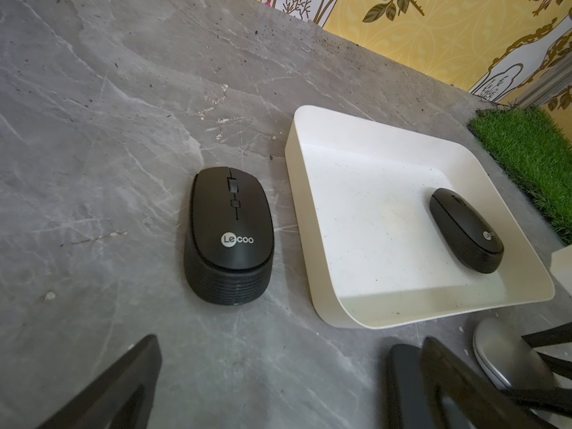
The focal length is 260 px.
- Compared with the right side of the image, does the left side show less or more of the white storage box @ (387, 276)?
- Less
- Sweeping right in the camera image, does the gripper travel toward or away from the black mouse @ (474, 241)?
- Toward
